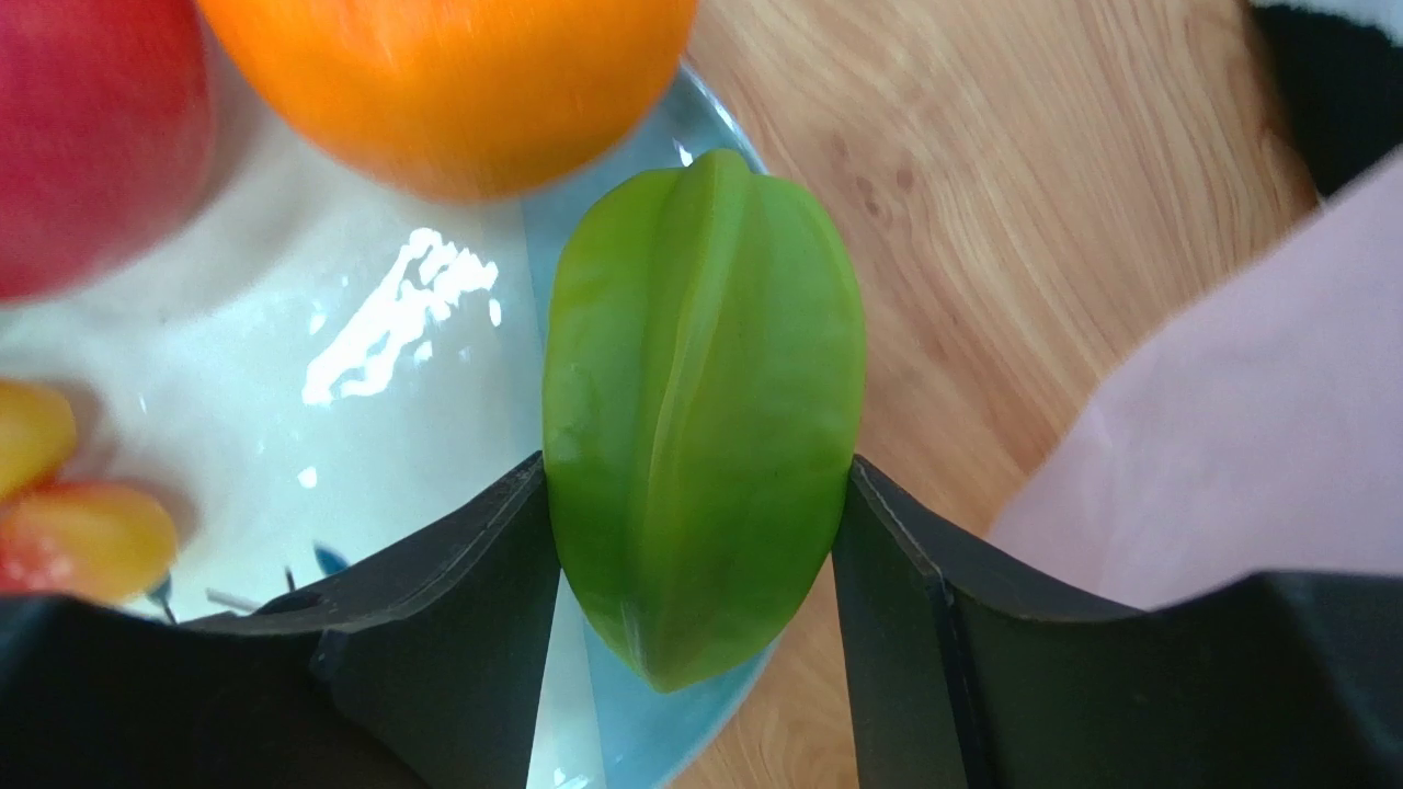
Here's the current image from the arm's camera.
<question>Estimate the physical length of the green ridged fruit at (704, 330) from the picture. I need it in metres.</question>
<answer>Around 0.094m.</answer>
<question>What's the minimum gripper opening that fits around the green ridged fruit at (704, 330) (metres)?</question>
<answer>Around 0.054m.</answer>
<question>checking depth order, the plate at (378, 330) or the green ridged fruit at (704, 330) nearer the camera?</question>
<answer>The green ridged fruit.</answer>
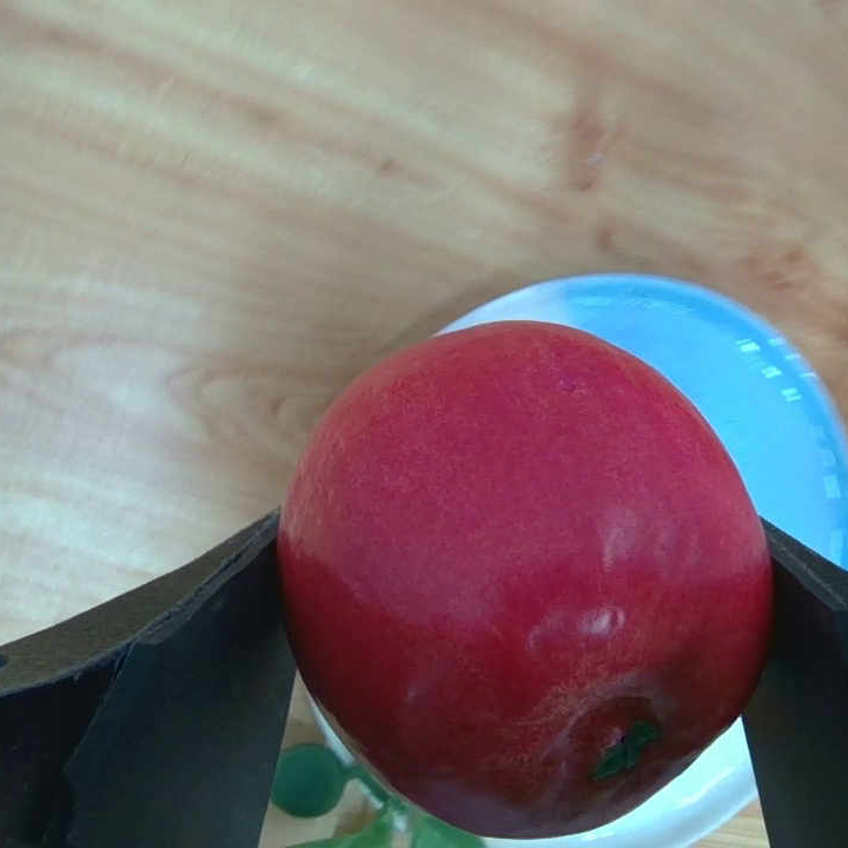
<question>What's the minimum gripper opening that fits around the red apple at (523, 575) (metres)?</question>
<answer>Around 0.067m.</answer>
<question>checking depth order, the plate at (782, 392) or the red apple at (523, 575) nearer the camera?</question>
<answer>The red apple.</answer>
